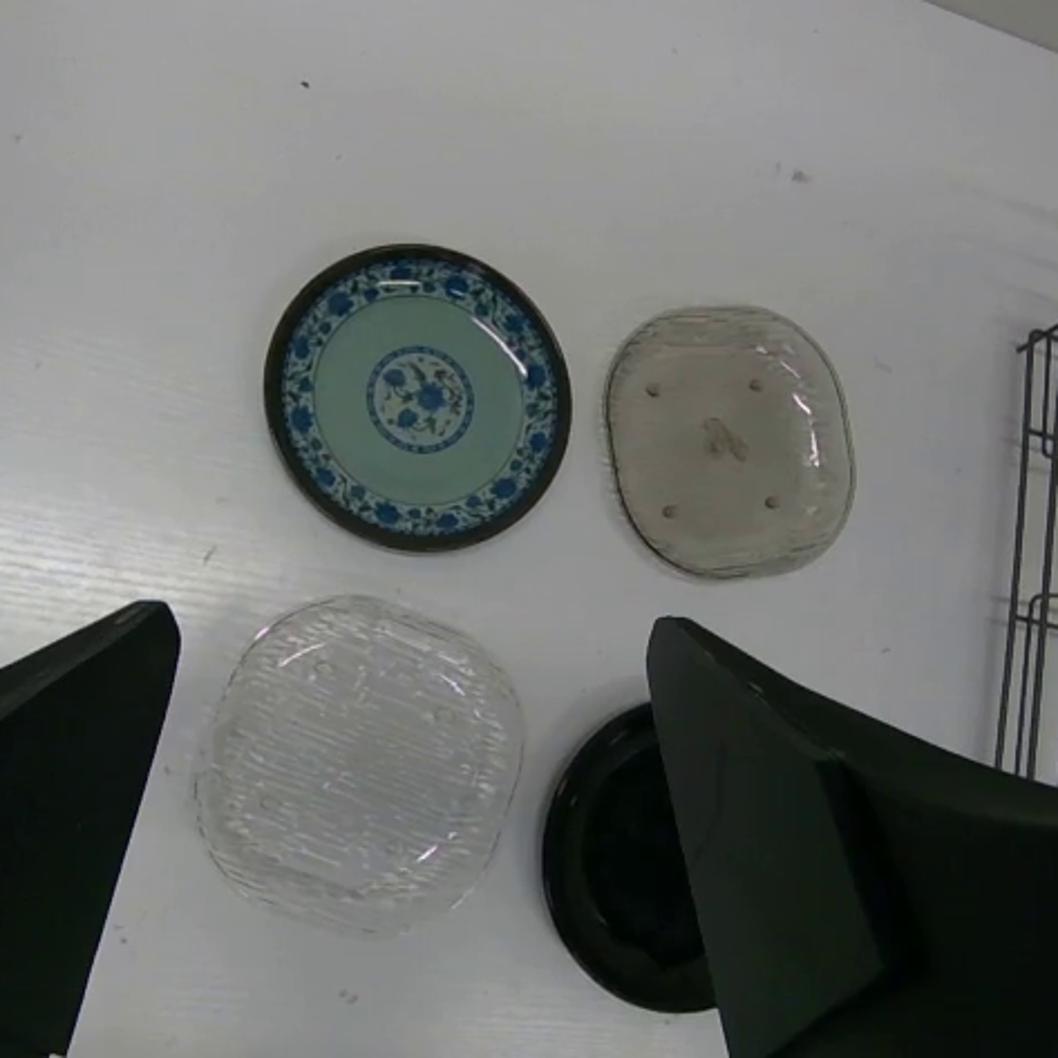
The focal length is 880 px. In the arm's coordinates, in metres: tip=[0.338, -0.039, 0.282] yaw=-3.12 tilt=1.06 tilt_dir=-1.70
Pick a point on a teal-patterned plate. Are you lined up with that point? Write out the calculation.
Teal-patterned plate: at (414, 374)
Going straight down, the gripper lands at: (280, 651)
Gap right in the picture ≈ 0.060 m
Gap up in the picture ≈ 0.135 m
Picture right, in the arm's axes = (cos(yaw), sin(yaw)) = (cos(-3.12), sin(-3.12)) = (-1.000, -0.022)
Picture up, in the arm's axes = (-sin(yaw), cos(yaw)) = (0.022, -1.000)
Move = gap right × picture right + gap up × picture up = 0.060 × (-1.000, -0.022) + 0.135 × (0.022, -1.000) = (-0.057, -0.136) m
Goal = tip + move = (0.338, -0.039) + (-0.057, -0.136) = (0.281, -0.175) m
Length of the move = √((-0.057)² + (-0.136)²) = 0.147 m
Lined up (within 0.02 m)? 0.147 ≥ 0.02, so no
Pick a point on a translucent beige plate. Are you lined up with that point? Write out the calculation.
Translucent beige plate: at (728, 430)
Going straight down, the gripper lands at: (280, 651)
Gap right in the picture ≈ 0.235 m
Gap up in the picture ≈ 0.121 m
Picture right, in the arm's axes = (cos(yaw), sin(yaw)) = (cos(-3.12), sin(-3.12)) = (-1.000, -0.022)
Picture up, in the arm's axes = (-sin(yaw), cos(yaw)) = (0.022, -1.000)
Move = gap right × picture right + gap up × picture up = 0.235 × (-1.000, -0.022) + 0.121 × (0.022, -1.000) = (-0.232, -0.126) m
Goal = tip + move = (0.338, -0.039) + (-0.232, -0.126) = (0.106, -0.165) m
Length of the move = √((-0.232)² + (-0.126)²) = 0.264 m
Lined up (within 0.02 m)? 0.264 ≥ 0.02, so no
